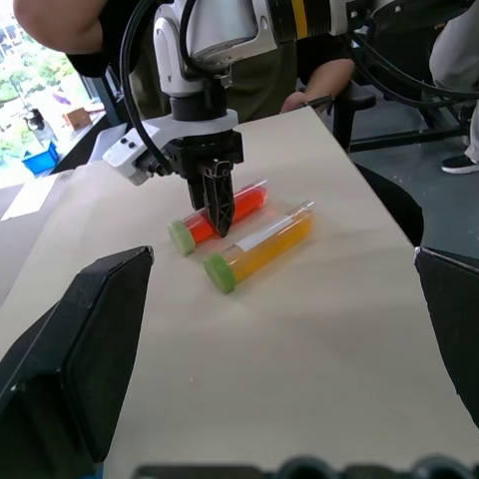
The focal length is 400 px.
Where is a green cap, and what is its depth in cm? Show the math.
Location: (218, 268)
Endpoints: (210, 257), (232, 290)
Size in the image = √((232 − 210)² + (290 − 257)²) = 40 px
Actual size ≈ 3.5 cm
Distance = focal length × actual size / size in the image = 400 × 3.5 / 40 = 35.0 cm
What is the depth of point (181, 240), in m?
0.395
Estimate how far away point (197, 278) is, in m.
0.384
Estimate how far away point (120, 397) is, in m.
0.078
